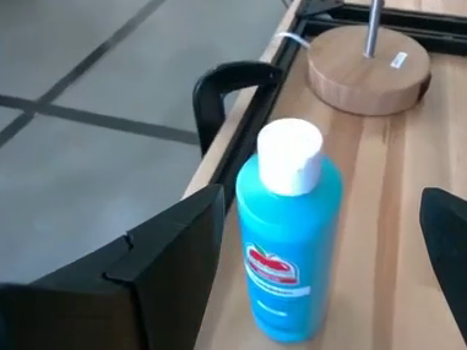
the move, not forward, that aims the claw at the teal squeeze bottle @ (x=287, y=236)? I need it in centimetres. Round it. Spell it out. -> Left one centimetre and down four centimetres.
